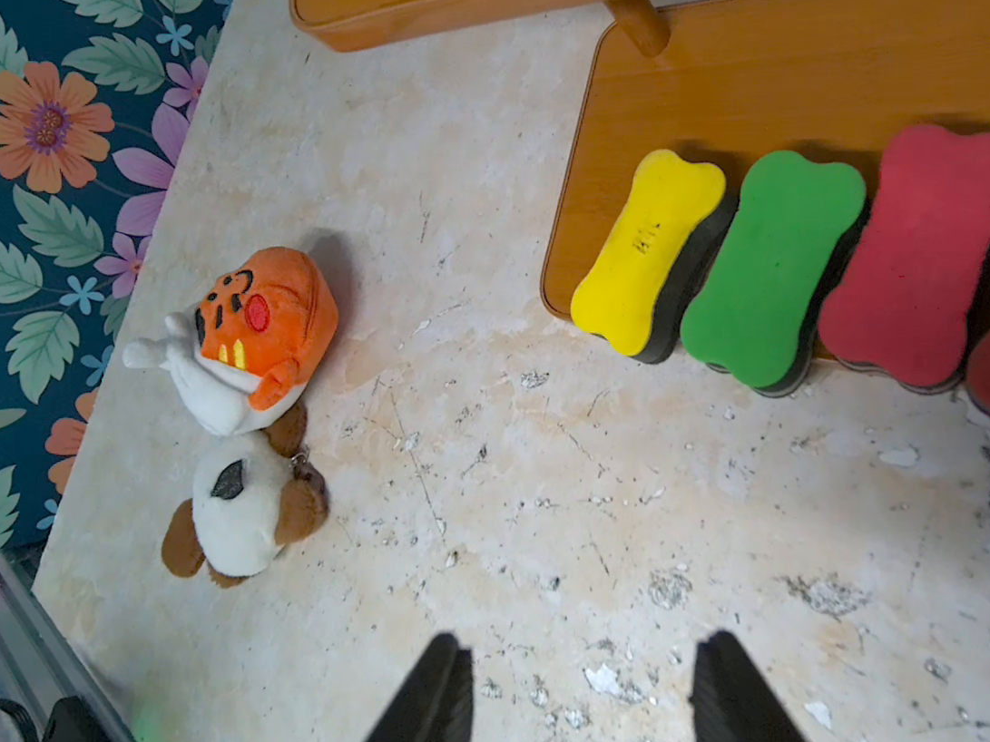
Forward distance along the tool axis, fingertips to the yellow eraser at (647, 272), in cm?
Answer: 13.8 cm.
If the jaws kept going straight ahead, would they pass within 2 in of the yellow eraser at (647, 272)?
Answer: Yes.
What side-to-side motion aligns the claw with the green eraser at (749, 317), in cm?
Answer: That's 5.8 cm to the right.
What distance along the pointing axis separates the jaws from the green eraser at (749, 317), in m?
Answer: Still 0.111 m.
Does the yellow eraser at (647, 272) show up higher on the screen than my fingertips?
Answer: Yes.
